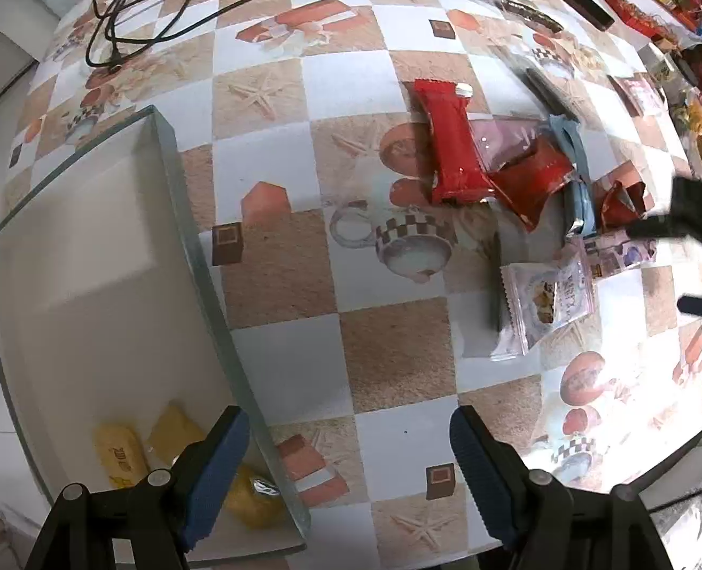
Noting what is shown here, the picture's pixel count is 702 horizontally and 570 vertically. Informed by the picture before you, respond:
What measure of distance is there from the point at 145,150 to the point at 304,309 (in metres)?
0.165

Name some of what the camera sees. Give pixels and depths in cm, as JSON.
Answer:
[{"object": "checkered bench", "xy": [395, 357], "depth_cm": 19.8}, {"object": "tray", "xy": [90, 261], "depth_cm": 17.9}]

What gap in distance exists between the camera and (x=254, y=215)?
199 millimetres

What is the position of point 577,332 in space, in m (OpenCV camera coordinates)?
(0.167, 0.030, 0.200)

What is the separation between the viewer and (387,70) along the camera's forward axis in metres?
0.206

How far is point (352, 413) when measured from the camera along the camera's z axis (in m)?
0.194

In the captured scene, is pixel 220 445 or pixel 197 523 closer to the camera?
pixel 197 523

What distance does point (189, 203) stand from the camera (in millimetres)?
196

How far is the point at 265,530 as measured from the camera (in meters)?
0.165

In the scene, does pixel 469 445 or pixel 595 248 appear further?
pixel 595 248

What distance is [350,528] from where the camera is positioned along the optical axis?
0.183 m

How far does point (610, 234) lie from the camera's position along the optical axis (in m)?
0.194

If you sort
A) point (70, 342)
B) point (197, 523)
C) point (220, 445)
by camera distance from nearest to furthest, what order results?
point (197, 523), point (220, 445), point (70, 342)

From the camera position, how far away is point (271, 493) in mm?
168

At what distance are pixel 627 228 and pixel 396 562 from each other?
12.32 inches

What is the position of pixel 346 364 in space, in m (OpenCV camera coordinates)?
(-0.002, 0.048, 0.196)

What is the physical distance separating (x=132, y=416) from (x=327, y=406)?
0.133 m

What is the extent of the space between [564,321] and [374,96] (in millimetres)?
199
